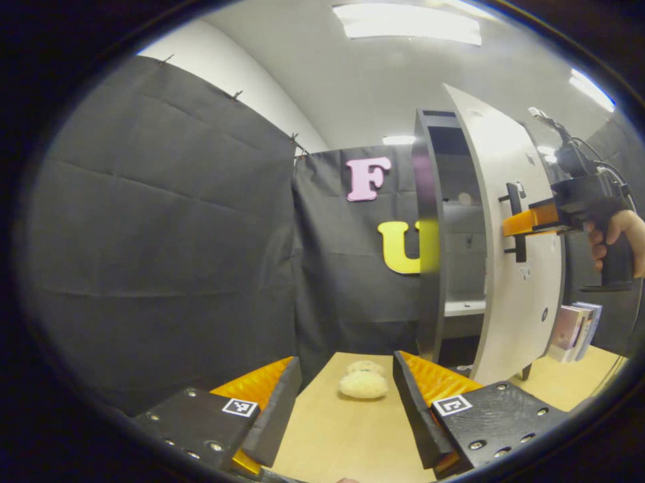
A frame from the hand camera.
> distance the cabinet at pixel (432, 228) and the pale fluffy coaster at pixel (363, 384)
0.544 m
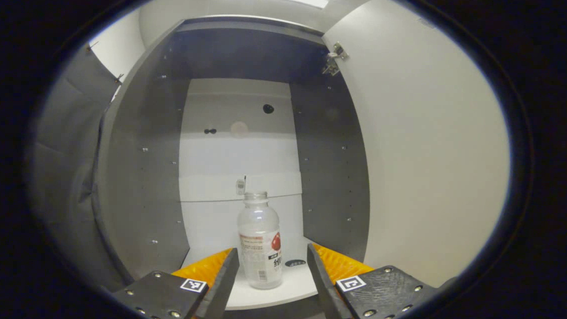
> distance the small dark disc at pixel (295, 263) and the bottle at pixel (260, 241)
0.188 m
